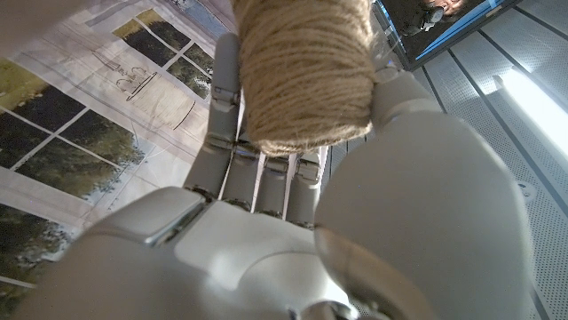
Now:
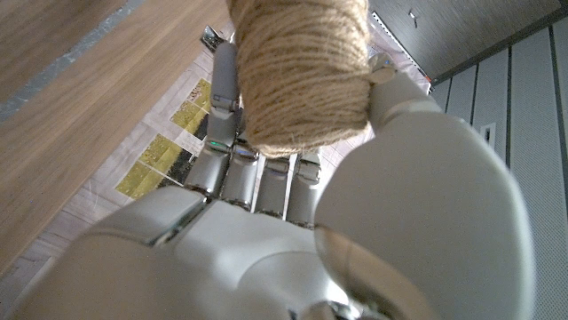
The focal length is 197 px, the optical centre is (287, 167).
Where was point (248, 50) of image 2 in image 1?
moved
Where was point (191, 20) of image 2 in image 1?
out of view
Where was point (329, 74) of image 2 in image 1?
moved
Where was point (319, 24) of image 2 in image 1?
moved
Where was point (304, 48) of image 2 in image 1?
moved
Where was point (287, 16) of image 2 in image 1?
moved
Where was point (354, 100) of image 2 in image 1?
moved
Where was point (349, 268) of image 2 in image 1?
on the gripper
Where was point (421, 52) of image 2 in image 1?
hidden
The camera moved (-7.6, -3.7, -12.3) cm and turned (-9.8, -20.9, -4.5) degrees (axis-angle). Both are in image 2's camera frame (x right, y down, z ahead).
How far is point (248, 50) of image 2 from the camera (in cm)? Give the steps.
Same point in image 1: it moved, so can't triangulate
Estimated depth ≈ 8.4 cm
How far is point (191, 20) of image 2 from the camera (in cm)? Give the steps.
Same point in image 1: out of view, so can't triangulate
Estimated depth ≈ 44.5 cm
